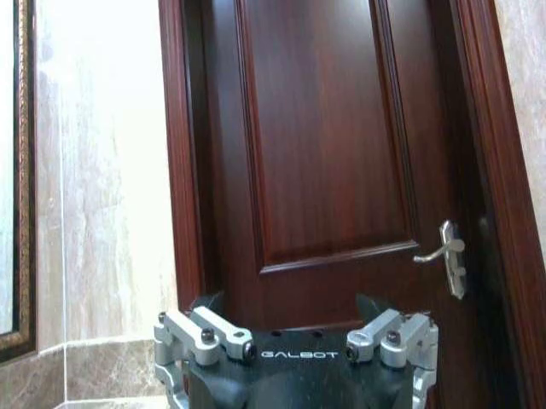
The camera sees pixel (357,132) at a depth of 797 millimeters.
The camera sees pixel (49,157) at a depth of 862 millimeters.
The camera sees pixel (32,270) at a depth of 748 millimeters.
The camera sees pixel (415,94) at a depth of 765 millimeters.
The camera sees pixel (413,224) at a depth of 740 millimeters.
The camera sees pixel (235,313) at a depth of 822 millimeters.
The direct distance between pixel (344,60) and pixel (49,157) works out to 938 millimeters.
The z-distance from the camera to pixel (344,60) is 827 millimeters.
